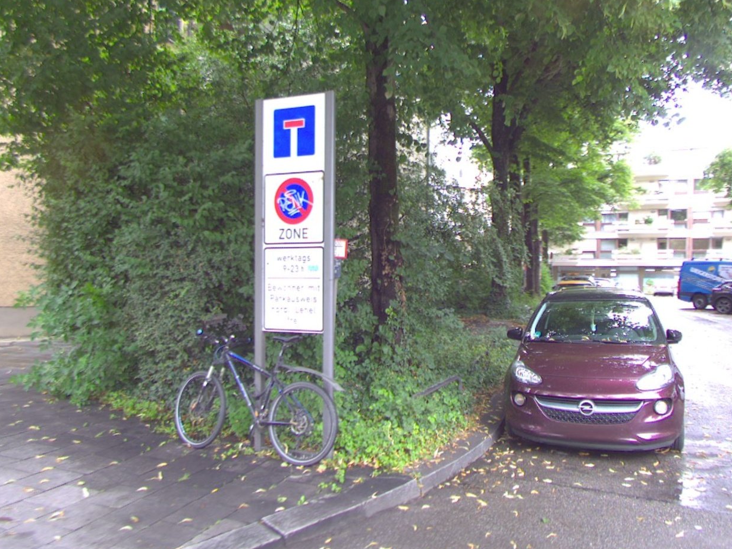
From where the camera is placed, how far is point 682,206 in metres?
61.0

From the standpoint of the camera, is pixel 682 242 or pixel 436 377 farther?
pixel 682 242

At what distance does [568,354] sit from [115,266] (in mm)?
4920

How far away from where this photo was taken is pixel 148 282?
20.3ft

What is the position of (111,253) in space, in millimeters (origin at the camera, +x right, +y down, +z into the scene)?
(-2942, -238, 6921)

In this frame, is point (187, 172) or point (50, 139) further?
point (50, 139)

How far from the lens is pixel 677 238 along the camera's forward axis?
6081 centimetres

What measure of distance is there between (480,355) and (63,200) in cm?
590

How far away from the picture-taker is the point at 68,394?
280 inches

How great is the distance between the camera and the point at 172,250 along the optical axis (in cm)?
605

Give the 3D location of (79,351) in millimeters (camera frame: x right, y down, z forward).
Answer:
(-3405, 887, 7097)

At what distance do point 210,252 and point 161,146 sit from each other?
4.90 ft

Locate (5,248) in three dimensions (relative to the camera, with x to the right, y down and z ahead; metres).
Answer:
(-7.56, -0.52, 12.59)

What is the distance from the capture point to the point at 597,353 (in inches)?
220

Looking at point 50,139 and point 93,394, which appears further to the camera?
point 50,139

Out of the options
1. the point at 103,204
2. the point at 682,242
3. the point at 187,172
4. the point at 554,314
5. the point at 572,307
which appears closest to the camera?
the point at 187,172

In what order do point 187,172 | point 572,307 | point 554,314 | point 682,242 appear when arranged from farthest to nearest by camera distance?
1. point 682,242
2. point 554,314
3. point 572,307
4. point 187,172

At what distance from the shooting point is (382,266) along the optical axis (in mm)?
7602

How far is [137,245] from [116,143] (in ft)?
8.79

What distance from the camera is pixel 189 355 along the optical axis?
21.3 ft

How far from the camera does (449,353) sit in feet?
28.6

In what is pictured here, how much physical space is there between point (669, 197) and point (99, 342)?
59.2 metres

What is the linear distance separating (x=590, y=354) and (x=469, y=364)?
2726mm
